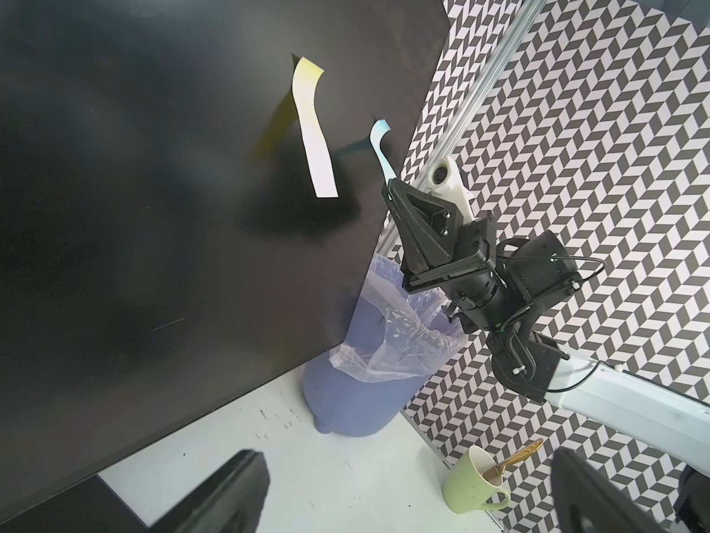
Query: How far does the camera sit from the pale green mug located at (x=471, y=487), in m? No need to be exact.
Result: approximately 0.52 meters
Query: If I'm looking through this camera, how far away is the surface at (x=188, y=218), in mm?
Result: approximately 171 millimeters
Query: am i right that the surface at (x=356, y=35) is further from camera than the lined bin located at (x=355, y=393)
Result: nope
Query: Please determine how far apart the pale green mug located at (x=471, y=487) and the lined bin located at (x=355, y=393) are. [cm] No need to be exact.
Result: approximately 28 centimeters
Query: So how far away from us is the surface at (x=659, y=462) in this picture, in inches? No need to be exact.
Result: approximately 19 inches
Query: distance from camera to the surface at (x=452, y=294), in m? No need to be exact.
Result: approximately 0.31 meters
